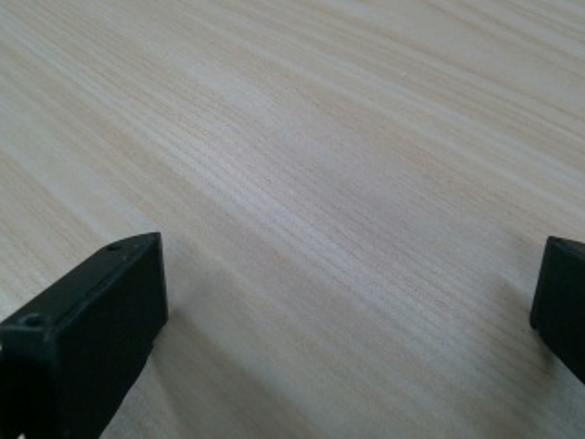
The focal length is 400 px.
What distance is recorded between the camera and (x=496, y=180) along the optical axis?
117 mm

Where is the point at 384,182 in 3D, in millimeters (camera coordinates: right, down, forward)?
(28, -11, 118)

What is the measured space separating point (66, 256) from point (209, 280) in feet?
0.13

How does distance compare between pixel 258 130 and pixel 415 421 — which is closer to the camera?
pixel 415 421

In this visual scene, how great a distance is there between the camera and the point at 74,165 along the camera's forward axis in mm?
124

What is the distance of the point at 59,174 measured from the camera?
4.85 inches

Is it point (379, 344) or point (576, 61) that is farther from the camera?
point (576, 61)

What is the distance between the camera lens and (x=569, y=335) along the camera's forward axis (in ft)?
0.24

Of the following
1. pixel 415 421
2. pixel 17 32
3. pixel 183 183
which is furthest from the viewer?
pixel 17 32

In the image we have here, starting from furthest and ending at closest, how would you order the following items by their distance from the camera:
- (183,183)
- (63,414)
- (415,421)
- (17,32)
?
(17,32) → (183,183) → (415,421) → (63,414)

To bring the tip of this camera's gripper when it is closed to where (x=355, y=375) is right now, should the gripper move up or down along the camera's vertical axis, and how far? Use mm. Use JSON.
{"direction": "down", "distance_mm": 31}

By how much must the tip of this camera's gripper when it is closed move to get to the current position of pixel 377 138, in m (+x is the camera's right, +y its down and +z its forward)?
(0.014, -0.032, 0.013)

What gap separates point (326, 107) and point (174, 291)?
0.07 metres

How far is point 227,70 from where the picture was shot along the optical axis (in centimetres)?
14.1

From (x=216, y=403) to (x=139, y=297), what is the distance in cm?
3.7

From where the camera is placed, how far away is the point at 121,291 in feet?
0.22

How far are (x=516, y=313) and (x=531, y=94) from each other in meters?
0.08

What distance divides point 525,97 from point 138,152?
0.13m

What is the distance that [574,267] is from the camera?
0.235ft

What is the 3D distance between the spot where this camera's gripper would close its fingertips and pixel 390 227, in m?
0.01

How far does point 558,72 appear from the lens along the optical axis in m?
0.14

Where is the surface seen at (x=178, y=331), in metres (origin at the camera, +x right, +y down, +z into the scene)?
(-0.029, 0.028, 0.101)

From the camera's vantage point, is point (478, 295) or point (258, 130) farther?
point (258, 130)

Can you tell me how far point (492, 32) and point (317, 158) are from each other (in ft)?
0.29

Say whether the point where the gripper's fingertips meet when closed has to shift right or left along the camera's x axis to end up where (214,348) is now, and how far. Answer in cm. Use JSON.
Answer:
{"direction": "left", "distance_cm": 3.2}

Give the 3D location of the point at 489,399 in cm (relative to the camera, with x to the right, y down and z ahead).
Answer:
(4.6, 4.2, 9.0)

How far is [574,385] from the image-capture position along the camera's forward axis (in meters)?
0.09
